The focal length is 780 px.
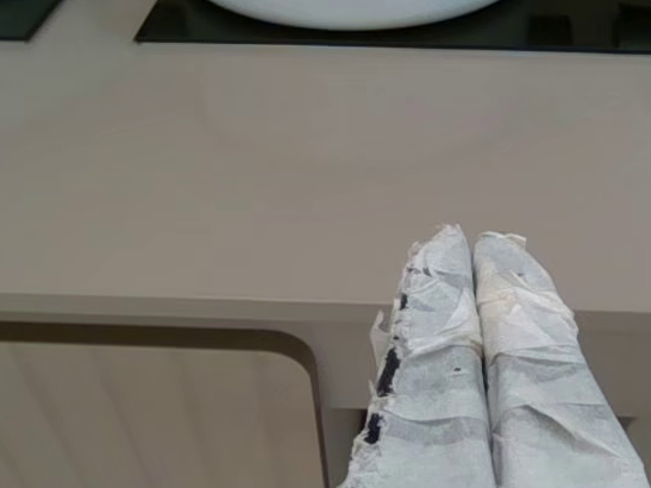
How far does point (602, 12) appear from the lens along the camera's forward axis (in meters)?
0.60

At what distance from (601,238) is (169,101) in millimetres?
296

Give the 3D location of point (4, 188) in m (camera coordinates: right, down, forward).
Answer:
(-0.184, -0.031, 0.473)

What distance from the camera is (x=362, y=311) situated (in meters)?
0.38

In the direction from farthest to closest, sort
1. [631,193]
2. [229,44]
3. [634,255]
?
1. [229,44]
2. [631,193]
3. [634,255]

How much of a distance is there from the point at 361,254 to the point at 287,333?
2.24 inches

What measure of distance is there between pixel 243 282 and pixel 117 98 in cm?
21.0

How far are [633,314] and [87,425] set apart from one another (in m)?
0.31

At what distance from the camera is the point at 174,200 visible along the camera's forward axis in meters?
0.45

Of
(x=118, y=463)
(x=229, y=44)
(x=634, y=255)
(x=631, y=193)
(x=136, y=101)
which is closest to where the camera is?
(x=634, y=255)

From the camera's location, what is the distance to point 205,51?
0.58 meters

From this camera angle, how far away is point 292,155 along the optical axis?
0.48 meters

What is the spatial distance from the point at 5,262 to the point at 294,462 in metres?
0.20

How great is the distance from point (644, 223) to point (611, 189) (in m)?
0.03

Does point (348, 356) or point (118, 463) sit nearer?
point (348, 356)

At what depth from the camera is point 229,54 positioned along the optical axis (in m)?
0.58

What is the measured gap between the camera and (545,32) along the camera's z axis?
0.58m

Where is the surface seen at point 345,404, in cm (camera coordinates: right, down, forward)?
(1.3, 9.1, 43.6)

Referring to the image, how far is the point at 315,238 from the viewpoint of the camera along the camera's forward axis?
42.0 cm

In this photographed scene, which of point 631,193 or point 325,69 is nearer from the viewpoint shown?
point 631,193

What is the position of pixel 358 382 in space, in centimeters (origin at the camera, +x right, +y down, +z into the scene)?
(1.9, 7.6, 42.0)

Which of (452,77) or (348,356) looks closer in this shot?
(348,356)

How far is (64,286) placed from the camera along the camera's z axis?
0.41 m
